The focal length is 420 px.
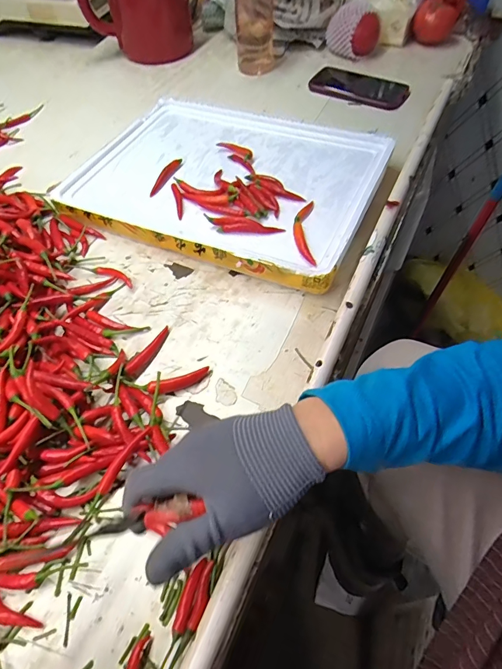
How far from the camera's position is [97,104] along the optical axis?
29.74 inches

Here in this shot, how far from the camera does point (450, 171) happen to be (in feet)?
4.236

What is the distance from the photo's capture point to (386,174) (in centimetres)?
61.5

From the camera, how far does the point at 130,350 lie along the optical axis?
17.89 inches

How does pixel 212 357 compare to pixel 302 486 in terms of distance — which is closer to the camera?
pixel 302 486

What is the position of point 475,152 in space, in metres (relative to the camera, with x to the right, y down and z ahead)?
(0.674, -0.548, 1.250)

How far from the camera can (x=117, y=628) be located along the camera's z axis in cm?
30.9

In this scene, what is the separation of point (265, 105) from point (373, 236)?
0.502 meters

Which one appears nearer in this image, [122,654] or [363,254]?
[122,654]

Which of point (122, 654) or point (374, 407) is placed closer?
point (374, 407)

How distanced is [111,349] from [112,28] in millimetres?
758

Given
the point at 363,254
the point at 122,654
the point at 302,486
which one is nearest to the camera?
the point at 302,486

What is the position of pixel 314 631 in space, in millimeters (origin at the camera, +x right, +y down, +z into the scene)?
(145, 673, 943)

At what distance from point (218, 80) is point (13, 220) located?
536mm

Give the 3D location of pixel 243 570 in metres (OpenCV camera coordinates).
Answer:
(-0.006, 0.176, 0.310)

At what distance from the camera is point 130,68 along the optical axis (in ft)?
2.812

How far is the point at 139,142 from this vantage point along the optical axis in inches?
25.67

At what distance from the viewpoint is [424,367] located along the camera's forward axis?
0.992 ft

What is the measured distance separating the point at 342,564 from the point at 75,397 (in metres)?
0.542

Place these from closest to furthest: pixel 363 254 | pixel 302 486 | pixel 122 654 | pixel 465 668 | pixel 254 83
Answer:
pixel 302 486, pixel 122 654, pixel 465 668, pixel 363 254, pixel 254 83

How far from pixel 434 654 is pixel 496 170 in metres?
1.361

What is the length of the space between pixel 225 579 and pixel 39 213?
0.508 metres

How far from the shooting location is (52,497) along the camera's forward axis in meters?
0.353
